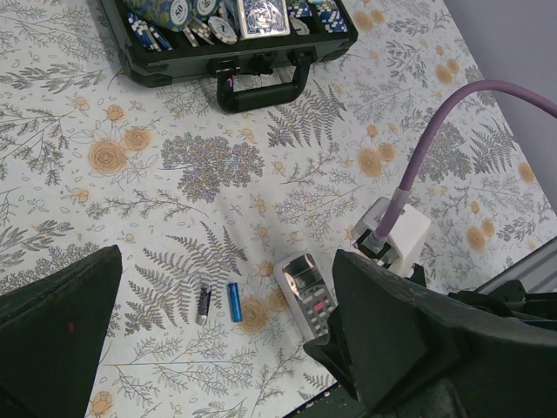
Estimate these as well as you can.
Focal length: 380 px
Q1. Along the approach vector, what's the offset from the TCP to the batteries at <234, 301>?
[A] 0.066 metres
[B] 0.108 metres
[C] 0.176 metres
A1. B

